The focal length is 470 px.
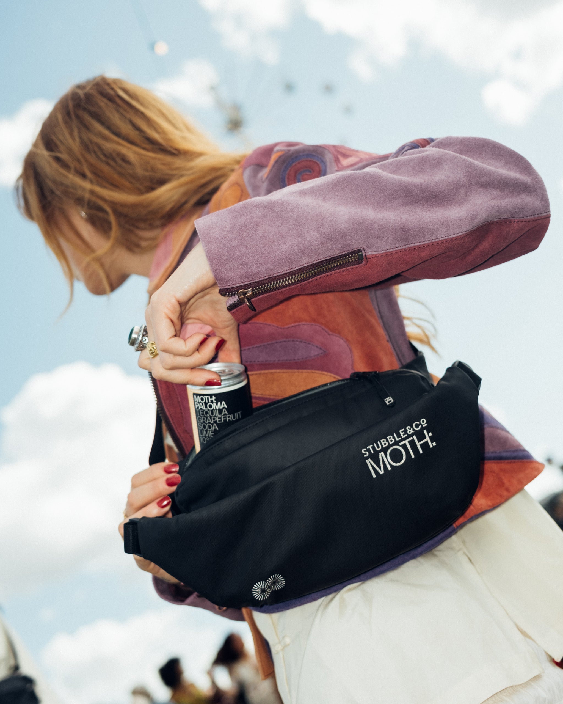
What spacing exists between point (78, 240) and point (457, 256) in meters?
1.14

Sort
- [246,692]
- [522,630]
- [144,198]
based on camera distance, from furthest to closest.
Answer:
[246,692] → [144,198] → [522,630]

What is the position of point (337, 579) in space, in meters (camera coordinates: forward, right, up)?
(0.75, 0.09, -0.36)

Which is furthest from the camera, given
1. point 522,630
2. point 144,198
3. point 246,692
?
point 246,692

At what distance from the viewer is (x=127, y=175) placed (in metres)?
1.29

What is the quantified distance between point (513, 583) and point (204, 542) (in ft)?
1.95

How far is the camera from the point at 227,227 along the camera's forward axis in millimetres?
708

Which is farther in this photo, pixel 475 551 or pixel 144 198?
pixel 144 198

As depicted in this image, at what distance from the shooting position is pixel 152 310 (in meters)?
0.77

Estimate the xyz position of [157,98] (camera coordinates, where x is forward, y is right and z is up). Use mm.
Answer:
(1420, -376, 768)

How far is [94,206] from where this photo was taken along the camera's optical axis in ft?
4.40

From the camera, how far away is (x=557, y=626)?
0.84m

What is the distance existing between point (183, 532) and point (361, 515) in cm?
27

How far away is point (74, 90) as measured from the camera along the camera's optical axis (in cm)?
140

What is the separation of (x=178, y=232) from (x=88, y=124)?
44cm

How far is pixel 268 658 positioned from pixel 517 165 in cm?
106

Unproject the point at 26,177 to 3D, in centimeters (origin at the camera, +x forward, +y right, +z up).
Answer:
(142, -77, 53)

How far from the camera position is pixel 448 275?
0.84 meters

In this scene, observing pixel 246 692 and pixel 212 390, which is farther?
pixel 246 692

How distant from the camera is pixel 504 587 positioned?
880mm

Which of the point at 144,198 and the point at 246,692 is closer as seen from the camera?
the point at 144,198

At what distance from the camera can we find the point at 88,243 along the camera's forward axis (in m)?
1.43

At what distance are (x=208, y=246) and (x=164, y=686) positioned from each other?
2.81 meters
